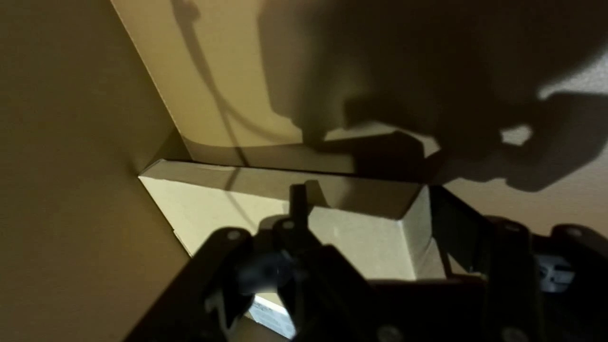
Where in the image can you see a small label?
(273,315)

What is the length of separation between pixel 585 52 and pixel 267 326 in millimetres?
299

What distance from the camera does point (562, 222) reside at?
17.6 centimetres

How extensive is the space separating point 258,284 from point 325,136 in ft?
0.39

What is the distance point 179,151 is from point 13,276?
0.14 meters

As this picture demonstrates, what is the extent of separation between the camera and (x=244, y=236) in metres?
0.12

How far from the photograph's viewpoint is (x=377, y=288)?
0.307 feet

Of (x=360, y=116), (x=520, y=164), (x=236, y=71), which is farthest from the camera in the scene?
(x=236, y=71)

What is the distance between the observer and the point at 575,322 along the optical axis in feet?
0.36

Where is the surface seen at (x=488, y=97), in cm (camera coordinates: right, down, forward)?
(8.3, -3.4, 16.0)

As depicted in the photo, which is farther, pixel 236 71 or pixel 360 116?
pixel 236 71

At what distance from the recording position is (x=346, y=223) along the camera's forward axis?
163 mm

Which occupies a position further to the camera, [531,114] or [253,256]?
[531,114]

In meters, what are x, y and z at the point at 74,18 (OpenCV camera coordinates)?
(-0.157, -0.105, 0.237)

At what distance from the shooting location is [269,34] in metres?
0.20

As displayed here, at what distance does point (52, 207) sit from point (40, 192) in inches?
0.48

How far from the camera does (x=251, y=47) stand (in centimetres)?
20.9

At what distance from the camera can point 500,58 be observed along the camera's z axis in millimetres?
149
